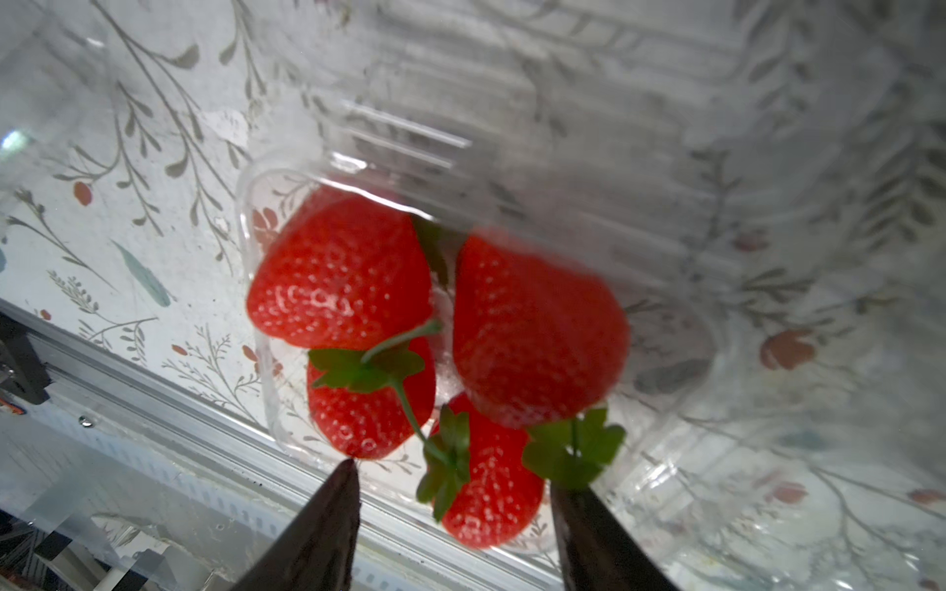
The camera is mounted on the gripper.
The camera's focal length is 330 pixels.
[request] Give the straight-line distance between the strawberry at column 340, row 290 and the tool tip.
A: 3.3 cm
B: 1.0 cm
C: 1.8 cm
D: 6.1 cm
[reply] D: 6.1 cm
